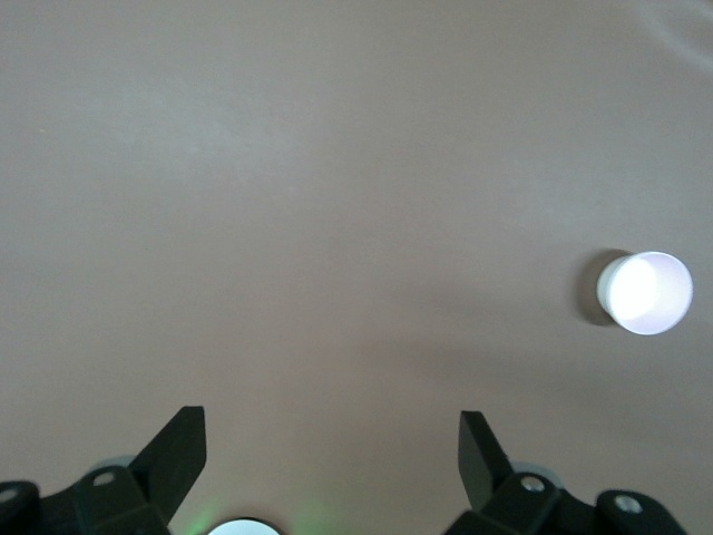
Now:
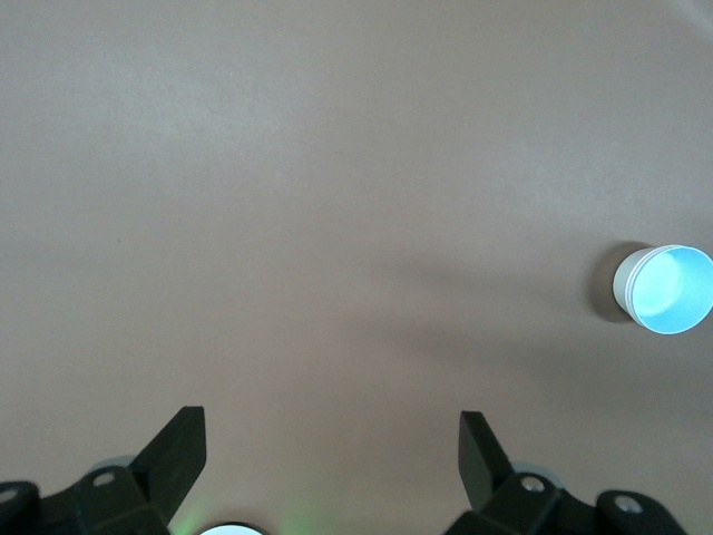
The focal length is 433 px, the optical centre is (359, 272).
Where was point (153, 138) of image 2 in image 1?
[178, 157]
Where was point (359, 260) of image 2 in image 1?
[364, 266]
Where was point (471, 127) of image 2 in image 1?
[466, 144]
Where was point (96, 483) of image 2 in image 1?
on the gripper
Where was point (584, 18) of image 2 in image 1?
[566, 45]
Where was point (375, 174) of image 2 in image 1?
[378, 187]
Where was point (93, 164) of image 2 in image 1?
[124, 180]
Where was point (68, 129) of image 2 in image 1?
[103, 149]
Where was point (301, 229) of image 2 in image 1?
[310, 237]
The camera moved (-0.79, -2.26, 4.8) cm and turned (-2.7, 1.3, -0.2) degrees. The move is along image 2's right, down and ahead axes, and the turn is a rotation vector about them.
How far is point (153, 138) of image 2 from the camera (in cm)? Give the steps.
Match in image 1: (178, 157)
Lens distortion: small
With the camera's turn undone = (178, 157) rotated by (2.7, -1.3, 0.2) degrees = (164, 133)
Shift in x = 164 - 153 = 11 px
Pixels from centre = 164 - 359 = -195 px
Depth = (focal length * move right - pixels from centre * move ahead) / shift = (433 * (-0.79) - (-195) * 4.8) / 11 = (-342.07 - (-936)) / 11 = 593.93 / 11 = 54.0 cm
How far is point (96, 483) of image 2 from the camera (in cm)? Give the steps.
Match in image 1: it moves with the camera, so can't triangulate
Estimated depth ~ 10.4 cm
